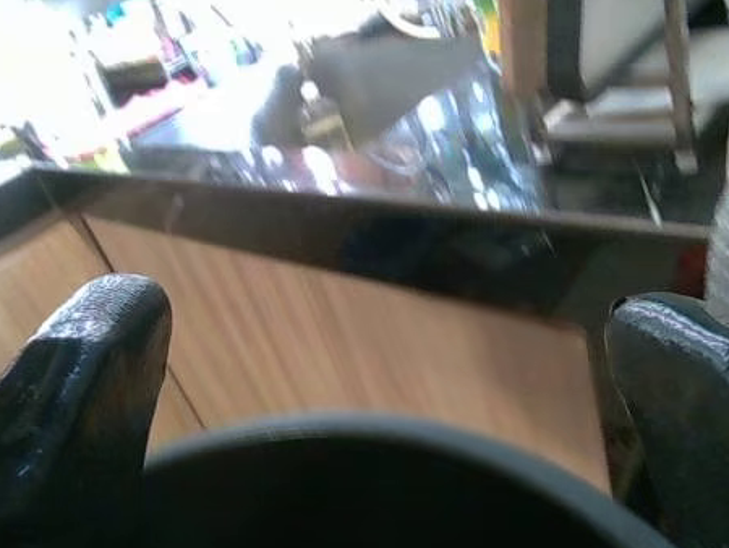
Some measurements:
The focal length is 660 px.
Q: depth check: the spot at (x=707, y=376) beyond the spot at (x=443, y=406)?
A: No
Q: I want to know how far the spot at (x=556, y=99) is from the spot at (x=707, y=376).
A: Roughly 34.7 centimeters
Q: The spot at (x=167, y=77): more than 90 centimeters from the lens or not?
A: Yes
